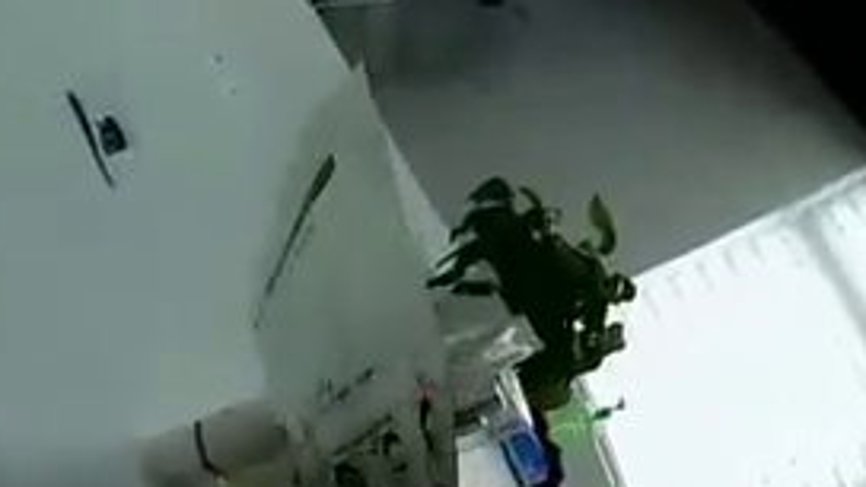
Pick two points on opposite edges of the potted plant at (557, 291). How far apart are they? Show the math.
True size ≈ 36.3 cm
Opposite edges: (473, 191), (610, 355)
Size in pixels = √((610 − 473)² + (355 − 191)²) = 214 px
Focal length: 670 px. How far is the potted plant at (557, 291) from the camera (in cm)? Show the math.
Distance = focal length × true size / size in pixels = 670 × 36.3 / 214 = 113.6 cm
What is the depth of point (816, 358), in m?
2.223
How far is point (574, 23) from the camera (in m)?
3.371
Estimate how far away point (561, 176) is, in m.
2.954
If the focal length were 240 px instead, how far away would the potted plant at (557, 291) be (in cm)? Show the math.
Distance = focal length × true size / size in pixels = 240 × 36.3 / 214 = 40.7 cm
